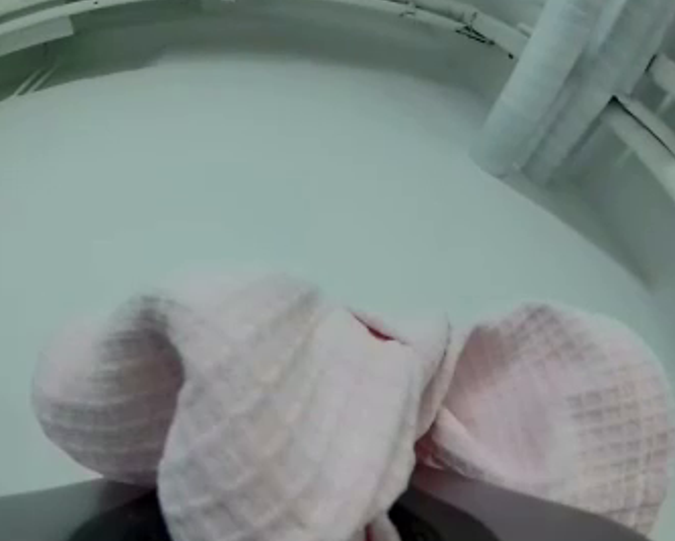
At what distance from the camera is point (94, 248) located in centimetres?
46.8

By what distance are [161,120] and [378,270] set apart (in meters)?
0.718

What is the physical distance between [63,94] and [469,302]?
142.8cm

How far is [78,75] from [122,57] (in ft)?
0.691

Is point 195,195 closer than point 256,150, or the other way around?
point 195,195

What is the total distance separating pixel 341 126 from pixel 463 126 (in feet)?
1.588

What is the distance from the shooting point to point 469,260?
0.648m

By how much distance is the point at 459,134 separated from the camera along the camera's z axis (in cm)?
98.9

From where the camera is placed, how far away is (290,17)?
1.351m

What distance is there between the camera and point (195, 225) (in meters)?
0.545

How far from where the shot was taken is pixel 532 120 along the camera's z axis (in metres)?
0.738

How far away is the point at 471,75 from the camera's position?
4.370 feet

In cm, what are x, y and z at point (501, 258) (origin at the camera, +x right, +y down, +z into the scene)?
(37.6, -3.1, 67.9)

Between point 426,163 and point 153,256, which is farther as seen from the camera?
point 426,163

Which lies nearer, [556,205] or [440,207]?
[440,207]

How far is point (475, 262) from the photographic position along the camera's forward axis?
2.135 feet

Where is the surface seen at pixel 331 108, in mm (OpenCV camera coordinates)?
(-9, -504, 907)
